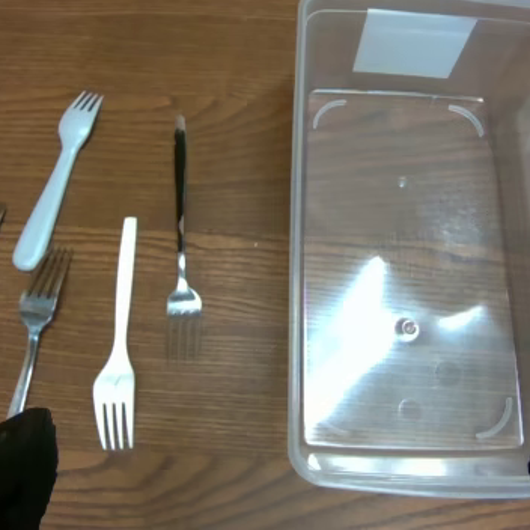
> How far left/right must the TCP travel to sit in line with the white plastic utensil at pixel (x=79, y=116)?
7.0 in to the left.
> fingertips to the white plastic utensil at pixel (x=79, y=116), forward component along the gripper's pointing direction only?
13.2 in.
